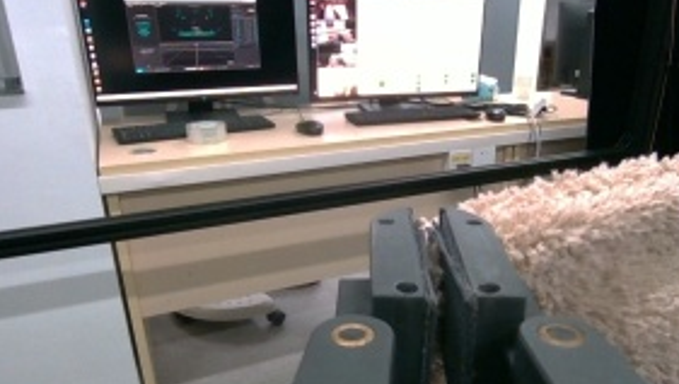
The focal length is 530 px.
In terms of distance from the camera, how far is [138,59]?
1.551 metres

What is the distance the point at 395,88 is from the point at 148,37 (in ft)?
2.550

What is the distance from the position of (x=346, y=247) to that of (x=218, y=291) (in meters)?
0.382

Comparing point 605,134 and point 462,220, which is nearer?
point 462,220

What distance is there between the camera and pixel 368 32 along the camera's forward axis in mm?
1717

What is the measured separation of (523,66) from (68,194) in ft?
6.953

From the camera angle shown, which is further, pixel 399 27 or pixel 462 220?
pixel 399 27

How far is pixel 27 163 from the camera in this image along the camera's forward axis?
1.131 metres

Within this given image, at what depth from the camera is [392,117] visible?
1644 mm

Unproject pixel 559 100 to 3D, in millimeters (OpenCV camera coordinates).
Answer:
(879, -365, 2059)

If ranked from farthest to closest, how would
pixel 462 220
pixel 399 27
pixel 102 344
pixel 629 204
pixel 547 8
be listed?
pixel 547 8, pixel 399 27, pixel 102 344, pixel 629 204, pixel 462 220

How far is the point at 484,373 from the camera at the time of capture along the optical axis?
7.6 cm

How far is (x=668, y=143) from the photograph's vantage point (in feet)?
4.533

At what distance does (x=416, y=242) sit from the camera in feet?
0.316

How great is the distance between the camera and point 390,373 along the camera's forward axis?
0.205 feet

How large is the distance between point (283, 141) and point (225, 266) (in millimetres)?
371

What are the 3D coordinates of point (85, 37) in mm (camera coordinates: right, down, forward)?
(-683, -416, 1487)

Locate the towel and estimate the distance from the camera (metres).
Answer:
(614, 259), 0.134 metres
